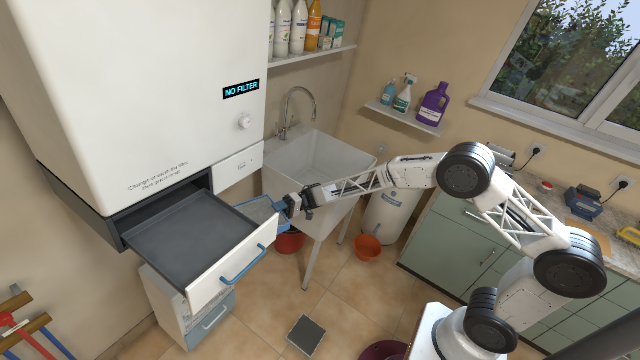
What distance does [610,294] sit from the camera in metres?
1.38

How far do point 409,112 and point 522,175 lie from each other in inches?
33.54

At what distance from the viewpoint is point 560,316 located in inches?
61.94

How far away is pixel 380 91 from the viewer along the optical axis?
7.070ft

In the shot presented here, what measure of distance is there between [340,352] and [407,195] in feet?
3.54

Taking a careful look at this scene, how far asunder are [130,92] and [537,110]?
84.56 inches

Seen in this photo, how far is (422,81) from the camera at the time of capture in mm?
1960

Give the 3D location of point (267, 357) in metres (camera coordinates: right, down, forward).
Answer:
(-0.292, 0.987, 1.525)

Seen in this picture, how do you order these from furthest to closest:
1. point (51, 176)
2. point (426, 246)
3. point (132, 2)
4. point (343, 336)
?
point (426, 246) → point (343, 336) → point (51, 176) → point (132, 2)

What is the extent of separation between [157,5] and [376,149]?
6.670ft

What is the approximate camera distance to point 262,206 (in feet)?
3.58

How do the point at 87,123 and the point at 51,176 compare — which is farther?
the point at 51,176

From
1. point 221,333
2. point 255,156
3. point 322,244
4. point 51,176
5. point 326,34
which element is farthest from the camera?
point 322,244

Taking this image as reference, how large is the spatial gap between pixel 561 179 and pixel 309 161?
5.461 ft

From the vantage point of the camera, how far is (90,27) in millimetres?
464

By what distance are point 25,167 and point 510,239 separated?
1.33 m

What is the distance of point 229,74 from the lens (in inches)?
29.98

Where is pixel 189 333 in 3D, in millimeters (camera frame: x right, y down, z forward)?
(-654, 769, 1374)

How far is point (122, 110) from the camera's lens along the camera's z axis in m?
0.57

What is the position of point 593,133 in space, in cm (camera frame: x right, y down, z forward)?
(164.8, -28.0, 165.2)

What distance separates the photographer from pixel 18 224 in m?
0.80

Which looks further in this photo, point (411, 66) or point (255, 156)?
point (411, 66)
